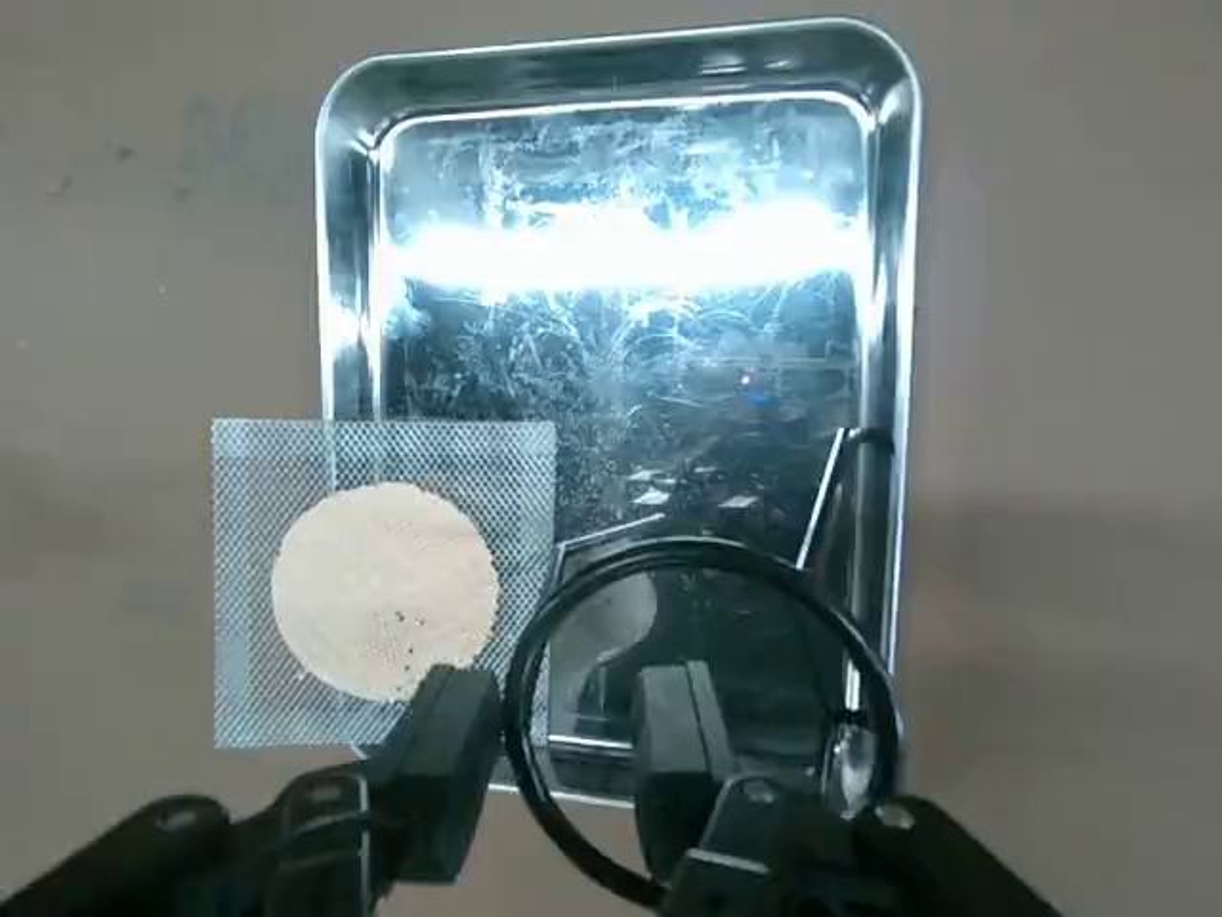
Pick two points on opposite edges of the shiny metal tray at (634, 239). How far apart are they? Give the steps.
Physical span: about 20.4 cm
Edges: (320, 319), (911, 341)
Span in the image = sqrt((911 - 320)^2 + (341 - 319)^2) = 591 px
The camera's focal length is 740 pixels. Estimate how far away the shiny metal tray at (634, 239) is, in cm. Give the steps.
Depth = focal length * physical span / span in the image = 740 * 20.4 / 591 = 25.5 cm
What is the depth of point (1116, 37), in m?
0.225
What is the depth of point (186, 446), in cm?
31.1
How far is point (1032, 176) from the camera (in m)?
0.234
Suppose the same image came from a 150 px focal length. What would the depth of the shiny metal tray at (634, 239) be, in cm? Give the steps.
Depth = focal length * physical span / span in the image = 150 * 20.4 / 591 = 5.2 cm
